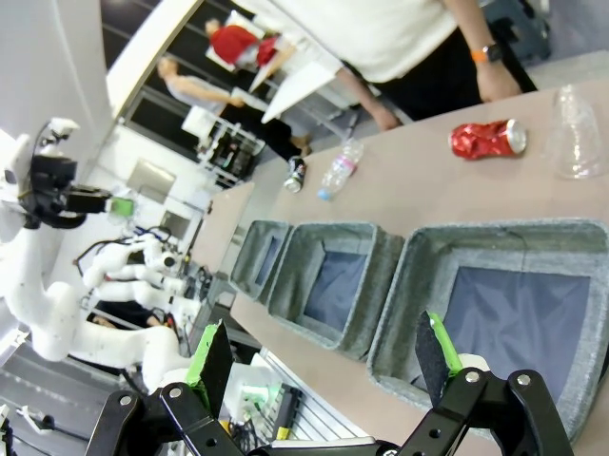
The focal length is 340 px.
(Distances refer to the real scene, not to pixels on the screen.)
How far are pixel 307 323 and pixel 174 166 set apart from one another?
639.1 cm

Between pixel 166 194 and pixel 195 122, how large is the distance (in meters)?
1.524

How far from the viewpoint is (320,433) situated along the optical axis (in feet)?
2.459

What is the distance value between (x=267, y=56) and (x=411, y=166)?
124.96 inches

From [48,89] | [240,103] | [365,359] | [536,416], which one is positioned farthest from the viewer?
[240,103]

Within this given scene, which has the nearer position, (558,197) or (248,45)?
(558,197)

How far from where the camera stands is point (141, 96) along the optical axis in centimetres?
611.2

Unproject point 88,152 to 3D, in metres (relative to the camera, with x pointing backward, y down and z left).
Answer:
(-4.976, -1.412, 3.582)

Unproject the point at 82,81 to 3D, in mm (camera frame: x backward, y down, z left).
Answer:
(-3123, -1771, 2503)

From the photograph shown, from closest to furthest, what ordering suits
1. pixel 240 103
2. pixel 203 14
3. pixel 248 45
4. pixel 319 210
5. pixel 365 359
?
pixel 365 359
pixel 319 210
pixel 240 103
pixel 248 45
pixel 203 14

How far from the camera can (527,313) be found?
1.125 feet

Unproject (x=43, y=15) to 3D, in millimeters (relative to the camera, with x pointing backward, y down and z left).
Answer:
(-1566, -1560, 1825)

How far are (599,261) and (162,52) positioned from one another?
7145 mm

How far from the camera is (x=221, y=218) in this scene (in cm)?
237.7

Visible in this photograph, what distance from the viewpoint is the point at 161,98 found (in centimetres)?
629.1

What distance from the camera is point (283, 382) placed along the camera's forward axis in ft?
3.211

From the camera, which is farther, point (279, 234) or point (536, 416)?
point (279, 234)

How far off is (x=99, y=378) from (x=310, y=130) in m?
4.599

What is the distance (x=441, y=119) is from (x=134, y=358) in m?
0.936

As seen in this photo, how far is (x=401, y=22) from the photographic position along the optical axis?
1.953ft

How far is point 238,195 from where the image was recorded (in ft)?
7.466

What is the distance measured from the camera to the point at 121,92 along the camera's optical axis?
18.407 ft

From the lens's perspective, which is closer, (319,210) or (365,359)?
(365,359)
